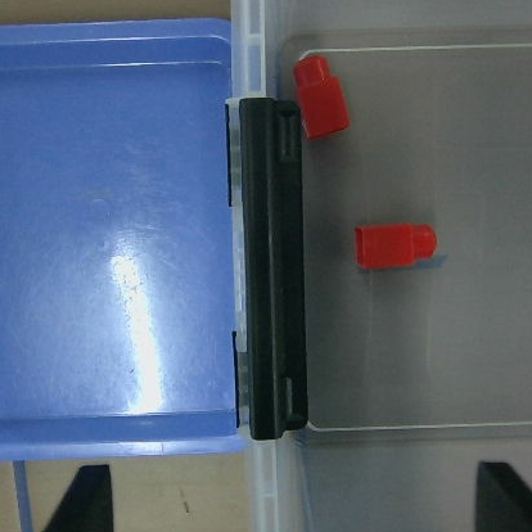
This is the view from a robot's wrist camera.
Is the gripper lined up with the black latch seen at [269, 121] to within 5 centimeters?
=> no
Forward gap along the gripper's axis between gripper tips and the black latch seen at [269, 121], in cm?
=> around 15.4 centimeters
